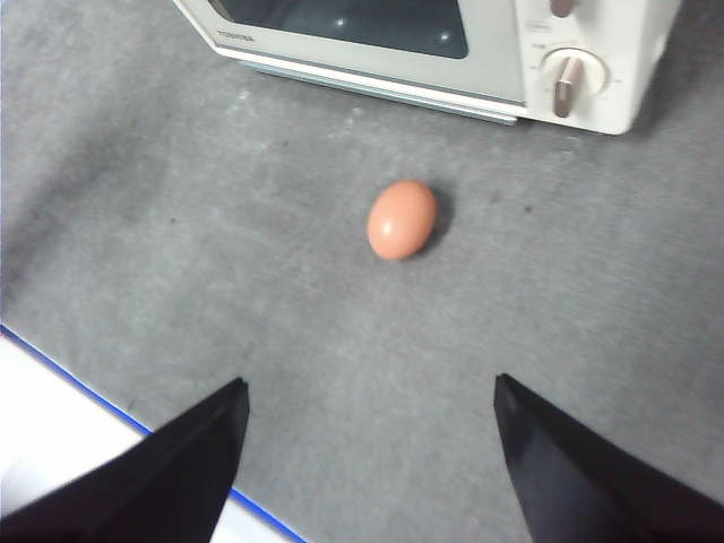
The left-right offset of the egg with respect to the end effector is 2 centimeters right.
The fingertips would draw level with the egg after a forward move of 23 centimeters.
